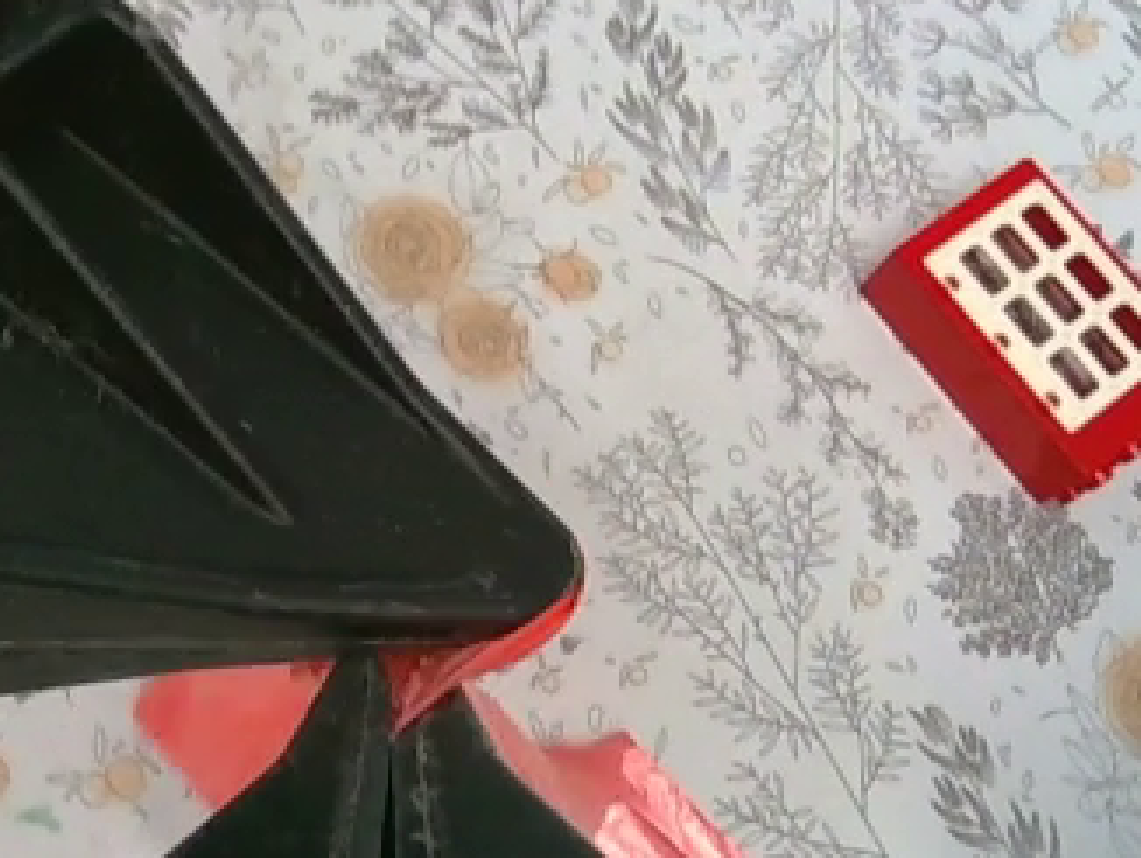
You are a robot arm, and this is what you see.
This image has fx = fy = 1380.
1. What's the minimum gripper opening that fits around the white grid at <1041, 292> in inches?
2.9
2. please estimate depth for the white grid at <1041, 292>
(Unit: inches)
17.6
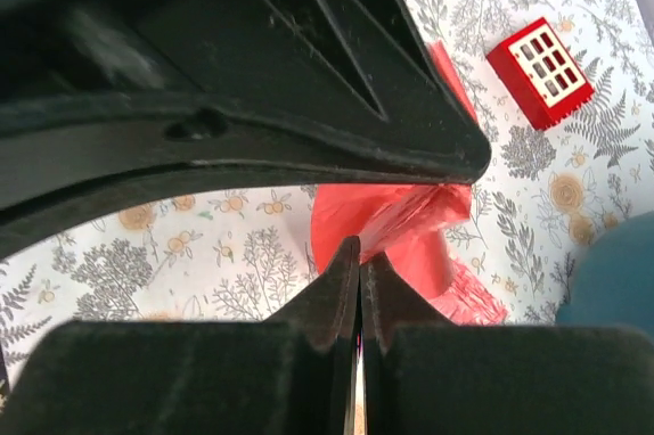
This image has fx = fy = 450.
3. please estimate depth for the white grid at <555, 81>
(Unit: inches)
17.6
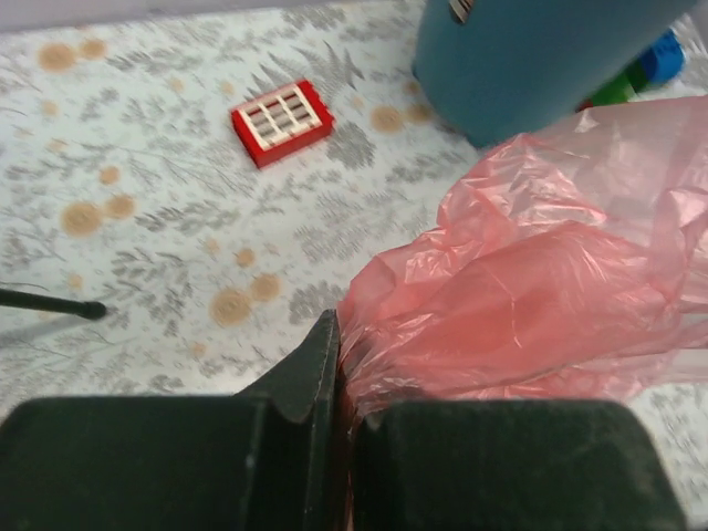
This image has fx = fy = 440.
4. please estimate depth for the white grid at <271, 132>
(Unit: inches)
18.3
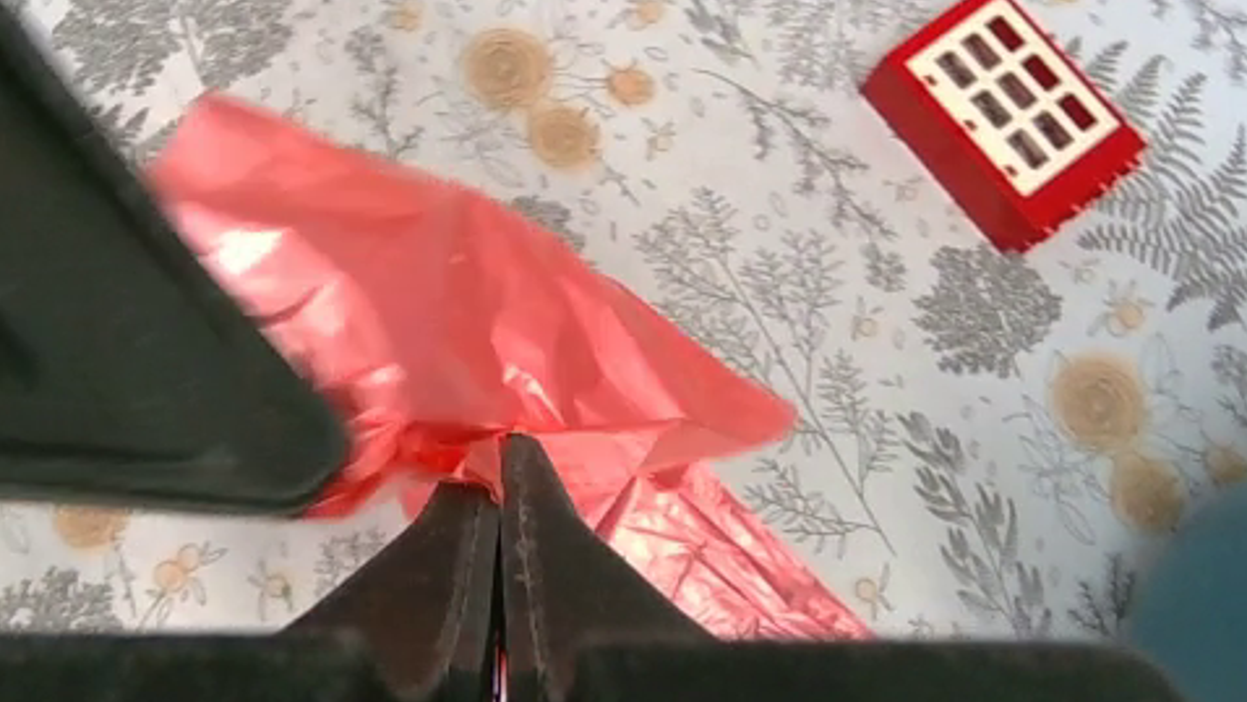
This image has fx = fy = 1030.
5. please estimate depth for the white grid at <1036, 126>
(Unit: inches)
16.4
